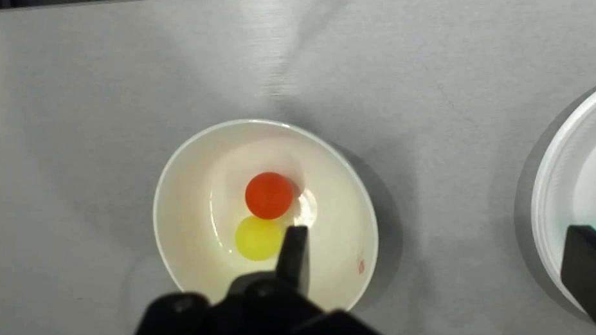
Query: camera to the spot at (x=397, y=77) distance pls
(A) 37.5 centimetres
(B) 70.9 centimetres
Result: (A)
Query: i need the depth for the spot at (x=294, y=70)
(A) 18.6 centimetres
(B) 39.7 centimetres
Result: (B)
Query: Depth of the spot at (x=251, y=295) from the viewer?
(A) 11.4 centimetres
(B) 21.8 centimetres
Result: (A)
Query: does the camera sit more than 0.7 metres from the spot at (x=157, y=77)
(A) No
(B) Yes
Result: (A)
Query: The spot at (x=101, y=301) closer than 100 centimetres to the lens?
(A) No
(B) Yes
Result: (B)
